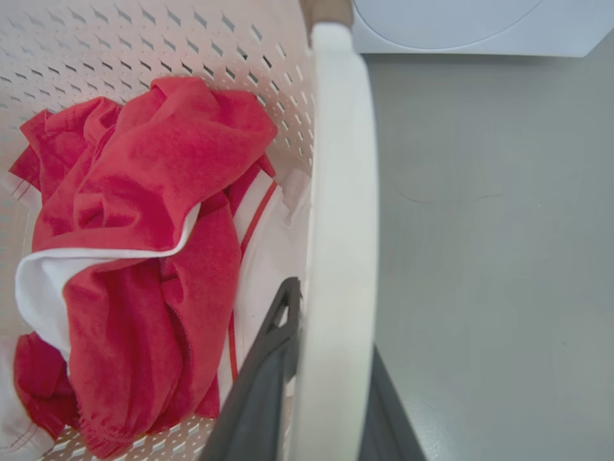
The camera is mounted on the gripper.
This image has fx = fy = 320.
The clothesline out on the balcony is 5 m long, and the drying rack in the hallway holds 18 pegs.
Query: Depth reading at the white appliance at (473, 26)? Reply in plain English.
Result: That's 176 millimetres.
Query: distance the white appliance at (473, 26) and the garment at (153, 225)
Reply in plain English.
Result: ~201 millimetres
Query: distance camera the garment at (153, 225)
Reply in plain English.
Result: Approximately 121 millimetres.
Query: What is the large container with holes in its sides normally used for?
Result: Holding laundry
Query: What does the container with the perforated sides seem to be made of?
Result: Plastic
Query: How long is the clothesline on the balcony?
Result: The clothesline on the balcony is 5 m long.
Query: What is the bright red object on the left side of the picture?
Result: A crumpled piece of clothing or cloth
